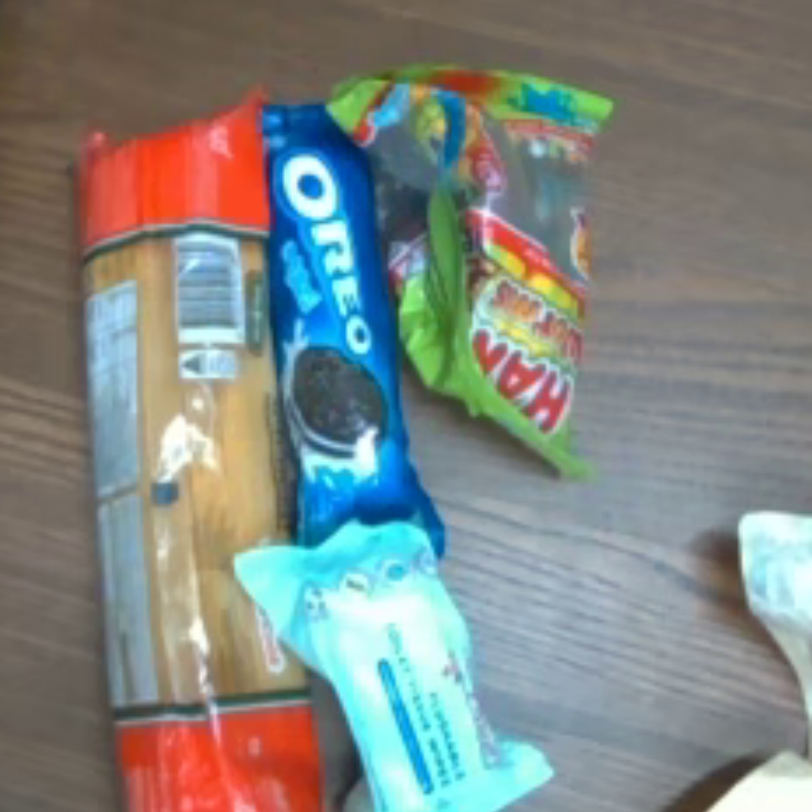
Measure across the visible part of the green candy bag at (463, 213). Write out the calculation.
Real span ≈ 13.4 cm
Edges: (451, 392), (473, 71)
Apparent span = √((473 - 451)² + (392 - 71)²) = 322 px
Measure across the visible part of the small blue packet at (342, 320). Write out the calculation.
Real span ≈ 17.3 cm
Edges: (315, 108), (369, 524)
Apparent span = √((369 - 315)² + (524 - 108)²) = 419 px
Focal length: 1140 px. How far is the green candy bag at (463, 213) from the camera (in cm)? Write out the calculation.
Depth = focal length · real span / apparent span = 1140 · 13.4 / 322 = 47.4 cm
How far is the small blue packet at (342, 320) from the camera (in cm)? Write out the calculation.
Depth = focal length · real span / apparent span = 1140 · 17.3 / 419 = 47.1 cm
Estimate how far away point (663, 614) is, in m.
0.46
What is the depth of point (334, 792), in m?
0.42
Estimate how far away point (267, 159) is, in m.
0.46
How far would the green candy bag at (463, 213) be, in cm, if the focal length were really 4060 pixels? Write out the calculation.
Depth = focal length · real span / apparent span = 4060 · 13.4 / 322 = 169.0 cm
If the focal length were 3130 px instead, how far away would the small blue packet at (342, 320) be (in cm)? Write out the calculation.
Depth = focal length · real span / apparent span = 3130 · 17.3 / 419 = 129.2 cm
